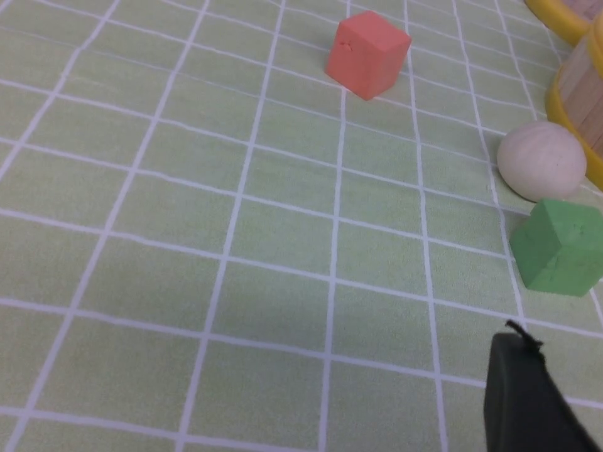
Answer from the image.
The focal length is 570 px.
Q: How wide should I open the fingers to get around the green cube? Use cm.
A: 5.5
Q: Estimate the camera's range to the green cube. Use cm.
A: 27.4
